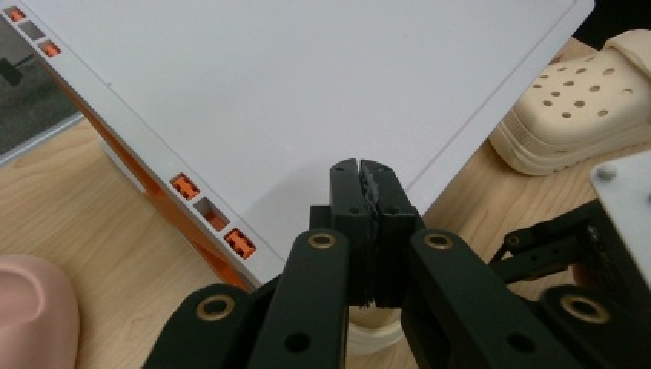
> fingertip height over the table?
17.2 centimeters.
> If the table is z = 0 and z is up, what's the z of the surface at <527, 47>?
17.0 centimeters.
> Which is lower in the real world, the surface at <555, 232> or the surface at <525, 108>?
The surface at <525, 108>.
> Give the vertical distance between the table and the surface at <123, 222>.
0.0 centimeters.
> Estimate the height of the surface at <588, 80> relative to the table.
7.1 centimeters.
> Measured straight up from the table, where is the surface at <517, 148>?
3.3 centimeters.
